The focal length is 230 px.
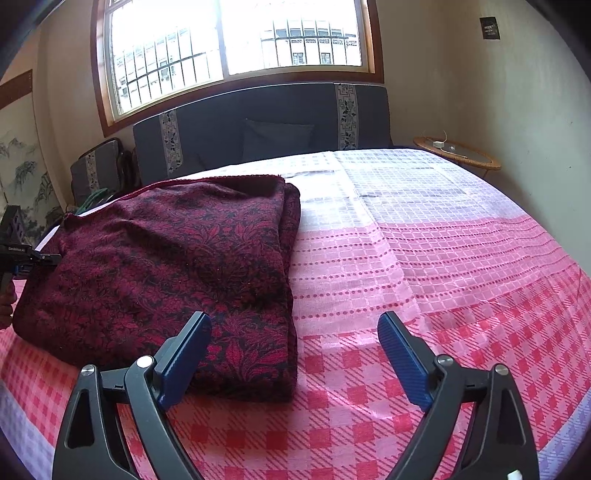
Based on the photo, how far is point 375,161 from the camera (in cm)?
45.2

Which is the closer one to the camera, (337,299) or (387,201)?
(337,299)

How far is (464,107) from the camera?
42.78 inches

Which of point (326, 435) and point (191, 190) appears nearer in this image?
point (326, 435)

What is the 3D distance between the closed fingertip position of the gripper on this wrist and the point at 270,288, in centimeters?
4.2

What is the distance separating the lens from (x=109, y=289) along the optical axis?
0.500 feet

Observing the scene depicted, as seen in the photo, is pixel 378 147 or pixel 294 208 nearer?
pixel 294 208

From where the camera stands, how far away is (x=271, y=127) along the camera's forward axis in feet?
3.42

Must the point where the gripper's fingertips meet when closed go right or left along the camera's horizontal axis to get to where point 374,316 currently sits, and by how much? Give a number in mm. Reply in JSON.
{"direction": "right", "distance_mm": 61}

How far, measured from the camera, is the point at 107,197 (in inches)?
36.14

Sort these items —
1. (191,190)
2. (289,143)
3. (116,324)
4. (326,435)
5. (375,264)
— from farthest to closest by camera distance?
(289,143) → (191,190) → (375,264) → (116,324) → (326,435)

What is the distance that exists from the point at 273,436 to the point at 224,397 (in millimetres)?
40

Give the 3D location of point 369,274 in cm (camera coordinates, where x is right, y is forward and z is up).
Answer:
(6.9, 20.0, -2.1)

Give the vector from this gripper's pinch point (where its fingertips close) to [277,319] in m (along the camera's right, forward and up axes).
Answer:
(-0.013, 0.022, -0.010)

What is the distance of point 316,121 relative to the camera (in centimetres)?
109.1

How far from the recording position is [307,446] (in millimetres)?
95

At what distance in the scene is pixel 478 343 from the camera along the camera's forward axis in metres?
0.12

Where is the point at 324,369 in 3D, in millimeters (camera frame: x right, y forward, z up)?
(20, 136, -78)

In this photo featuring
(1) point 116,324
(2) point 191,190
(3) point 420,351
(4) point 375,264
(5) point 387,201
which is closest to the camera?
(3) point 420,351

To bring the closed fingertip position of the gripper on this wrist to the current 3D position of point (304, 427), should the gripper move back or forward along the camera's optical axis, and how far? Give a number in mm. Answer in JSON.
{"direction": "back", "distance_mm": 24}

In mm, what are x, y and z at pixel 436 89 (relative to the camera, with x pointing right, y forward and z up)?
(1029, 1105, 1177)

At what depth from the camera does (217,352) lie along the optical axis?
0.13 meters

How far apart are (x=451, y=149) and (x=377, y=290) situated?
3.845 ft

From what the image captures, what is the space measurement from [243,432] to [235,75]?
5.539 ft

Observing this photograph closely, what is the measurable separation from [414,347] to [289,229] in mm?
177

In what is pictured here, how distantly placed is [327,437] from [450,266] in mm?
192
